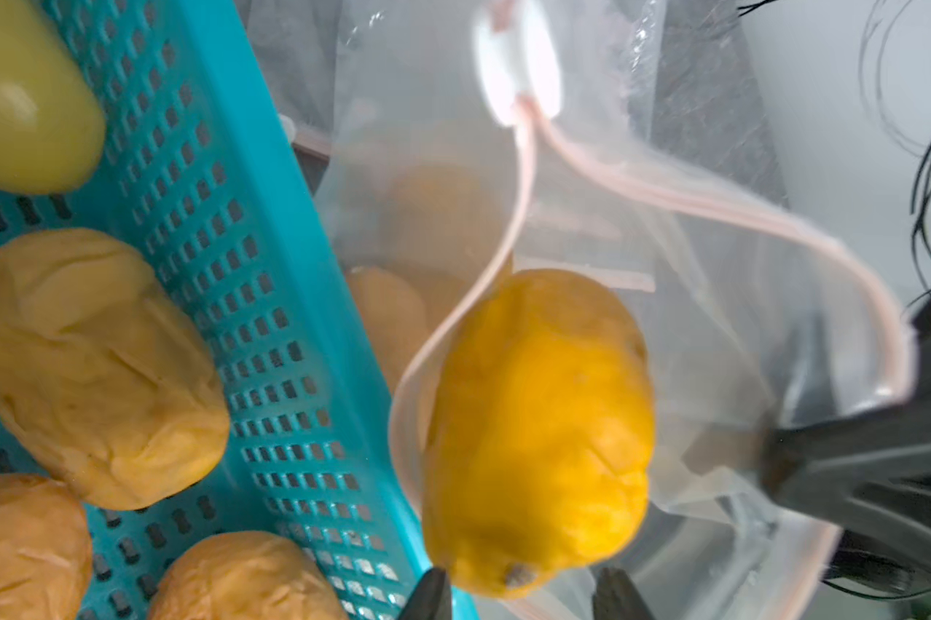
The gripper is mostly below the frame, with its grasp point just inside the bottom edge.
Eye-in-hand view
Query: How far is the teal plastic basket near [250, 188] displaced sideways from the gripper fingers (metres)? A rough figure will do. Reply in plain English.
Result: I'd say 0.07m to the left.
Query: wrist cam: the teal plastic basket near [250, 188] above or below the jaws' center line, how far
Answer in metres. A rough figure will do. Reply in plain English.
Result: Approximately 0.06m up.
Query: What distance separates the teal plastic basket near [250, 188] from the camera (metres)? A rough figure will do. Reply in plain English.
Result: The camera is 0.13m from the teal plastic basket near [250, 188].
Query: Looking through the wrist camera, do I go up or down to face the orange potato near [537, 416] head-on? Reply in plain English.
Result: The gripper should go up.
